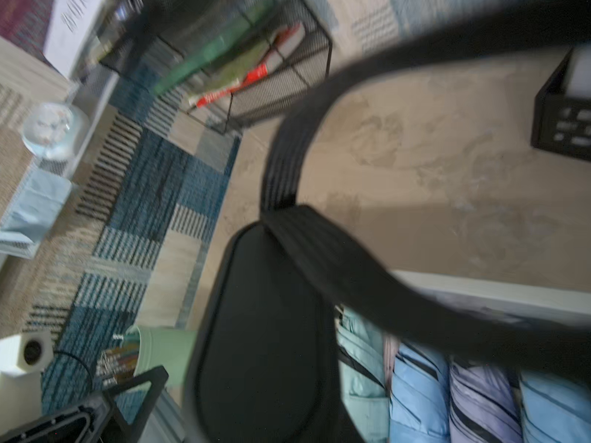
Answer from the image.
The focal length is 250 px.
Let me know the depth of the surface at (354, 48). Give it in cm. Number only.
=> 49.6
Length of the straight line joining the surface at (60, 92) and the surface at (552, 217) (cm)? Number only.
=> 82.7
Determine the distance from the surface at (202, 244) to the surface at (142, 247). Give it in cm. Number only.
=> 17.1
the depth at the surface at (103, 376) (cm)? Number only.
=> 43.8
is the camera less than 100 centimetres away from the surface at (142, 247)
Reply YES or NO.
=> YES.
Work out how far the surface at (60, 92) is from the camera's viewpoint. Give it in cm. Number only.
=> 47.8
